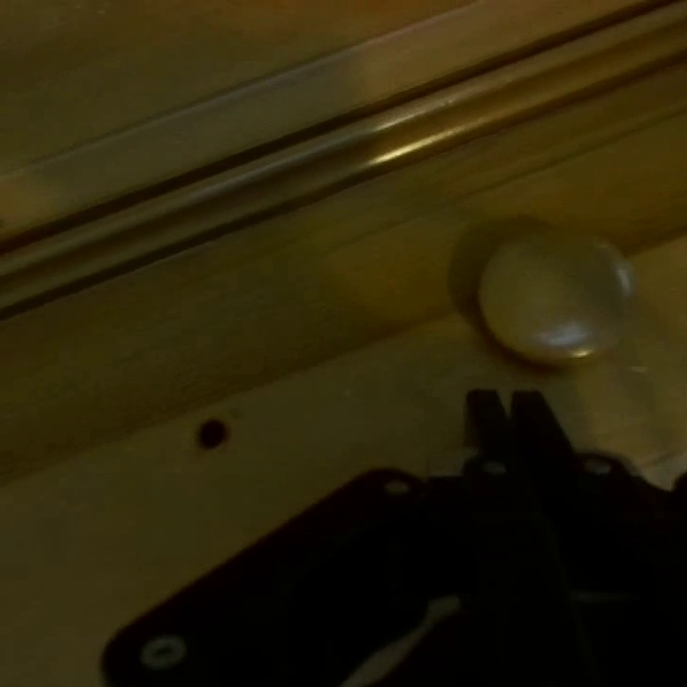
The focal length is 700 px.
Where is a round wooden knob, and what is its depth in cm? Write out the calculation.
Position in the image: (555, 289)
Edges: (480, 279), (624, 314)
Size in the image = sqrt((624 - 480)^2 + (314 - 279)^2) = 148 px
Real size ≈ 4.6 cm
Distance from the camera = focal length * real size / size in the image = 700 * 4.6 / 148 = 21.8 cm
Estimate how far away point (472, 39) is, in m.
0.271
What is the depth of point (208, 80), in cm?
27.6
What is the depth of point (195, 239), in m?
0.254
